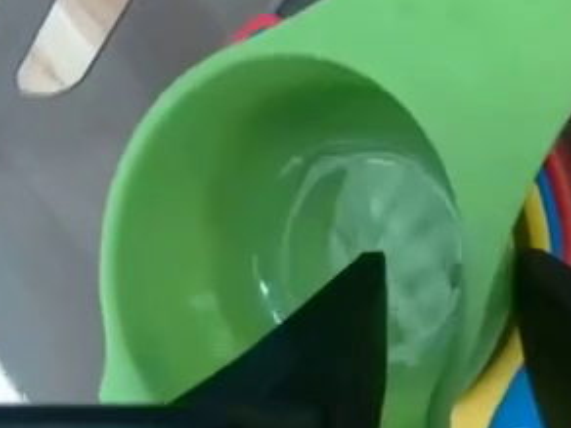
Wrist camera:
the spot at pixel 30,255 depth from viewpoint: 27.6 centimetres.
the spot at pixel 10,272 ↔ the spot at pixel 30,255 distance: 1.6 centimetres.
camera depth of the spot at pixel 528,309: 9.3 centimetres.
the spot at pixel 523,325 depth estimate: 9.7 centimetres.
